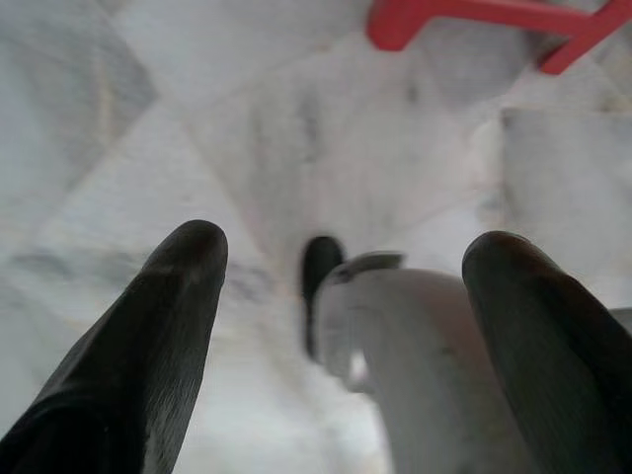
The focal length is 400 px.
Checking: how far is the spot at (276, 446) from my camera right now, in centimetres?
63.3 centimetres

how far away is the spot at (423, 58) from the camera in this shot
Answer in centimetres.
63.8 centimetres

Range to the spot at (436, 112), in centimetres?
64.3 centimetres

